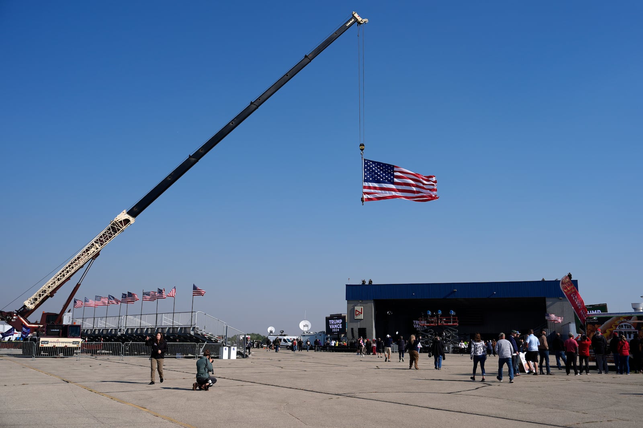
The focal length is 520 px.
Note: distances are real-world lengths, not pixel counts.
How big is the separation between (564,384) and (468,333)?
51330mm

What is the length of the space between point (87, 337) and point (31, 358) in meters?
18.7

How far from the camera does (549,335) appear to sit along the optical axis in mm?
51969

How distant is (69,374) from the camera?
19906mm

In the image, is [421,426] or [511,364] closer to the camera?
[421,426]

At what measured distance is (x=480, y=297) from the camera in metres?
55.2

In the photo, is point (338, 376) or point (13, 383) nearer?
point (13, 383)

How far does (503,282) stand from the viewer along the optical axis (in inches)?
2137

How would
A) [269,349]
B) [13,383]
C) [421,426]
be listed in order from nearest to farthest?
[421,426], [13,383], [269,349]

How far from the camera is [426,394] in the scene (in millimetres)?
13688

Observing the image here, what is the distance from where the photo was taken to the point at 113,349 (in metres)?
42.8

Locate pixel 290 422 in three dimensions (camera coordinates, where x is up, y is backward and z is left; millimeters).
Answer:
(-3866, -9523, 568)

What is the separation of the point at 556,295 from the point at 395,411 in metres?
47.2

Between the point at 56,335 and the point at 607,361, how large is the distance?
116ft

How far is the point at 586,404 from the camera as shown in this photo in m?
11.5

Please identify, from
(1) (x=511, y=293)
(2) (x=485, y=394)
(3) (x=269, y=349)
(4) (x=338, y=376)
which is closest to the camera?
(2) (x=485, y=394)

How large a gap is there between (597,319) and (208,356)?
18501mm

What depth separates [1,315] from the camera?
125 feet

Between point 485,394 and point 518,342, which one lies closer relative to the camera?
point 485,394

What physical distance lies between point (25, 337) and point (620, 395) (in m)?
42.5

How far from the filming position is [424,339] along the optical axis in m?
56.5

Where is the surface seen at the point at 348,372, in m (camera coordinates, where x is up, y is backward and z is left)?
(-6.94, -22.55, -1.17)

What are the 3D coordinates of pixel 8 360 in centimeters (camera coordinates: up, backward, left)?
(-858, -3016, 1829)
